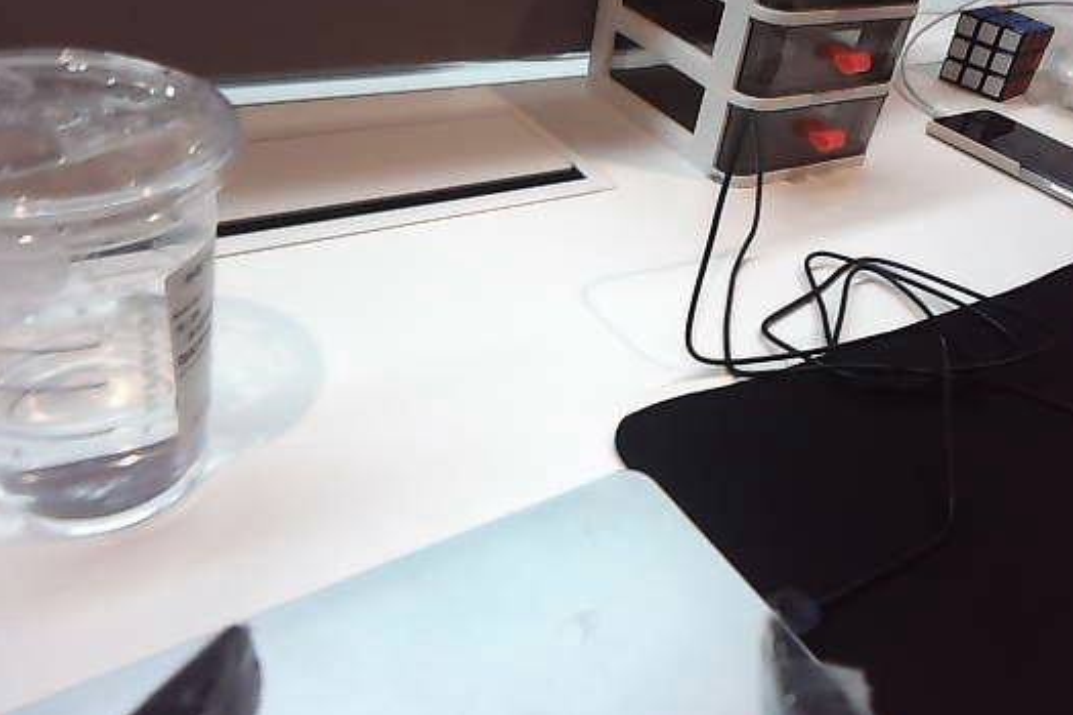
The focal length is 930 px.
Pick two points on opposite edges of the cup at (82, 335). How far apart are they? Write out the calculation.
Physical size ≈ 14.3 cm
Endpoints: (82, 52), (82, 531)
Size in pixels = 531 - 52 = 479 px
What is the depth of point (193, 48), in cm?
50.3
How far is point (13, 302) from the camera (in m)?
0.230
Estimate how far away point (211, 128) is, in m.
0.260
